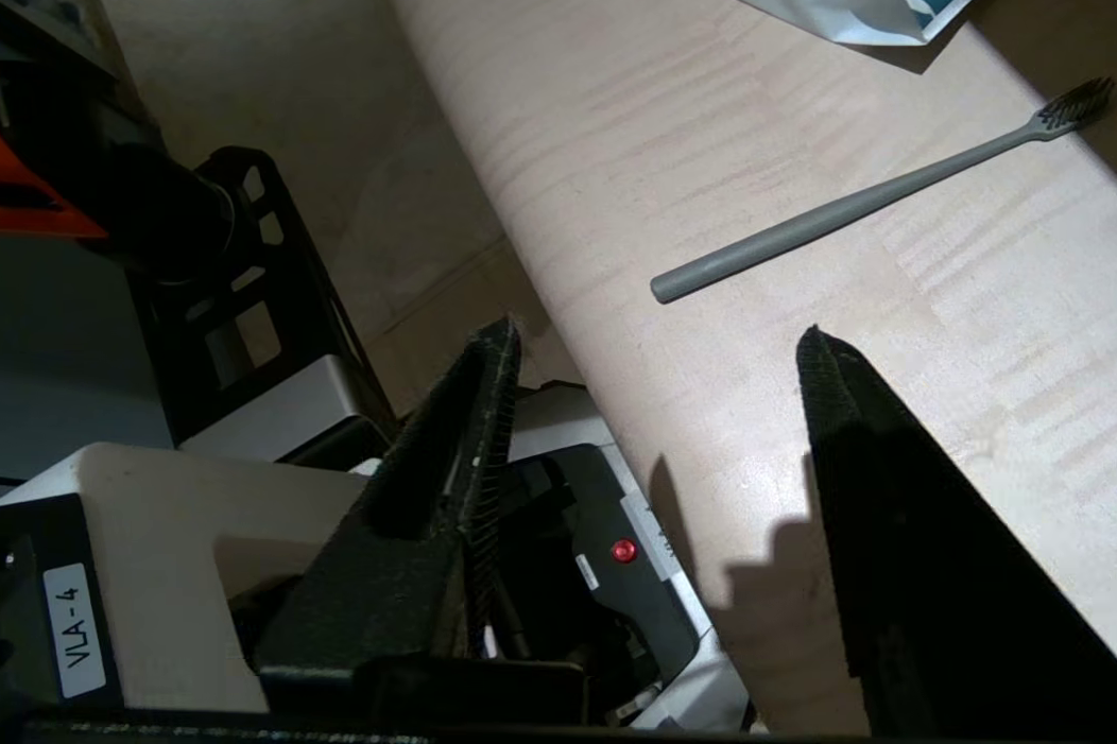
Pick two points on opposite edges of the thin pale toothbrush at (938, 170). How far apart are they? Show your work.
Real size ~ 17.6 cm
Edges: (656, 299), (1110, 93)
Size in the image = sqrt((1110 - 656)**2 + (299 - 93)**2) = 499 px
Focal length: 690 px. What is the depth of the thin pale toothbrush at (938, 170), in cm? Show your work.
Distance from the camera = focal length * real size / size in the image = 690 * 17.6 / 499 = 24.3 cm
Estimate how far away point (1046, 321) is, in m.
0.24
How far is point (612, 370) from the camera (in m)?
0.28
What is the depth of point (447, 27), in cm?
36.4
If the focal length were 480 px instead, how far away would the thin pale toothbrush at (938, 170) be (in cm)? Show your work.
Distance from the camera = focal length * real size / size in the image = 480 * 17.6 / 499 = 16.9 cm
